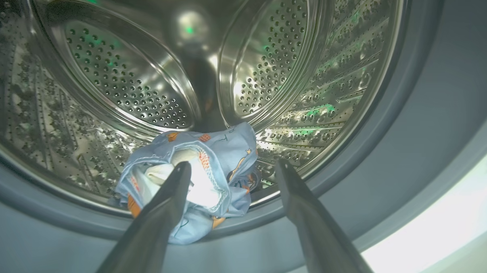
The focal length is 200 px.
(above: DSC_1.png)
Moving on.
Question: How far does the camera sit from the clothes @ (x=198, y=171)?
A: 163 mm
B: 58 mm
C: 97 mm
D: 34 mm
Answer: A

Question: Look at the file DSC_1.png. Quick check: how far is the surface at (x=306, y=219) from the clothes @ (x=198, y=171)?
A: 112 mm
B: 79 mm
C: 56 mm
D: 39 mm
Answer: A

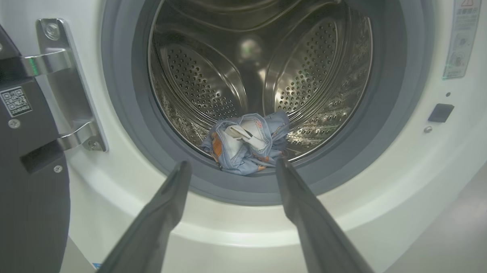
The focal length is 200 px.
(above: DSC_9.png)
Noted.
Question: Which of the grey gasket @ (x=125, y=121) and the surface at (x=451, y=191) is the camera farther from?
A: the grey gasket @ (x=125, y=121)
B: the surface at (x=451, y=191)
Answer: B

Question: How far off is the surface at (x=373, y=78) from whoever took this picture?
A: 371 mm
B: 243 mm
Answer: B

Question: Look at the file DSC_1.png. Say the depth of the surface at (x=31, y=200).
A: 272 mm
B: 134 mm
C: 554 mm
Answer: B

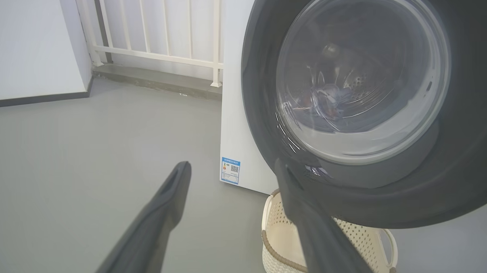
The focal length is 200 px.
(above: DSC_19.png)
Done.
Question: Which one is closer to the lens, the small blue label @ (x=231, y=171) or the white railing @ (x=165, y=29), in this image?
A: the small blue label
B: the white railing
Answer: A

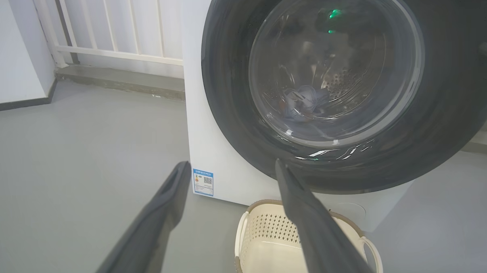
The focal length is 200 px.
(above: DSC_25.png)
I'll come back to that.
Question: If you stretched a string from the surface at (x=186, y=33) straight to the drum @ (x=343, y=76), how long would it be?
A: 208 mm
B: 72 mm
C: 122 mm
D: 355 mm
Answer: D

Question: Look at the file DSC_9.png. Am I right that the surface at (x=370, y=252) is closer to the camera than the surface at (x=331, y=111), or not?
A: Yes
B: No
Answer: A

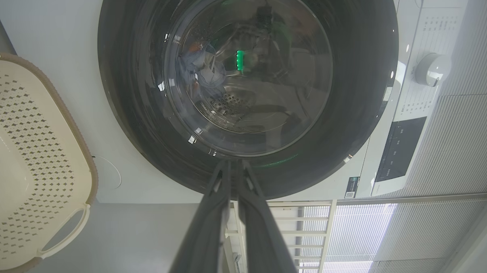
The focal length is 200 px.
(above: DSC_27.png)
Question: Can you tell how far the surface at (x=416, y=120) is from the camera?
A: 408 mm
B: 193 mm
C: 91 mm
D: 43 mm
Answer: A

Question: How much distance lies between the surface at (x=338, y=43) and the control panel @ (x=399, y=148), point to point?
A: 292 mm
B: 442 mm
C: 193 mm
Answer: A

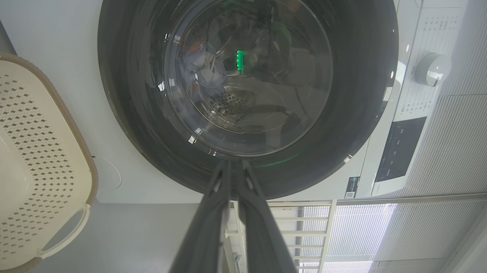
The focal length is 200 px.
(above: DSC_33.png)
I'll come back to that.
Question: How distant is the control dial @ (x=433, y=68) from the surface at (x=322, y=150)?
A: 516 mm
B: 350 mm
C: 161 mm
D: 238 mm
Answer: D

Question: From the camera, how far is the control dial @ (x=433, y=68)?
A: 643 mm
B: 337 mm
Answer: B

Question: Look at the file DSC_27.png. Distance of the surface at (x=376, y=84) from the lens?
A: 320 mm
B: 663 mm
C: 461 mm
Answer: A

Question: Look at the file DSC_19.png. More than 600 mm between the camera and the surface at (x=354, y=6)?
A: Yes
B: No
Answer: B

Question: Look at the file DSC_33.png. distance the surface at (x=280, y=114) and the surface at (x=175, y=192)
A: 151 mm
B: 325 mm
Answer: B

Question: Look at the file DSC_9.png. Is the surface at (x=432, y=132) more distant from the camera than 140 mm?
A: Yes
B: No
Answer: A

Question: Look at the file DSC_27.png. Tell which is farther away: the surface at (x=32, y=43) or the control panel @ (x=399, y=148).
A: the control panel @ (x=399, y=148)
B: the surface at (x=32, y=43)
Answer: A

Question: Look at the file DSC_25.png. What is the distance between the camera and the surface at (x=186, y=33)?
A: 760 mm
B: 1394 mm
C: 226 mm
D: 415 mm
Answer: D

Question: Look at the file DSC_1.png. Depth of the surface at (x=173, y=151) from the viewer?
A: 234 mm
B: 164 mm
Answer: B

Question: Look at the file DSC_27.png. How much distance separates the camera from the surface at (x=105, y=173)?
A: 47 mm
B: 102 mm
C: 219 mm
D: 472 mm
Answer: D

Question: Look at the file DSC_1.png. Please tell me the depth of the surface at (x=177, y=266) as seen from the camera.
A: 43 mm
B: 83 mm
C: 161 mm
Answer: C

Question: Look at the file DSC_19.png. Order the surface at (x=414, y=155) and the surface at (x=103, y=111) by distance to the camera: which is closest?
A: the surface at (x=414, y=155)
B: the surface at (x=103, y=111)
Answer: A

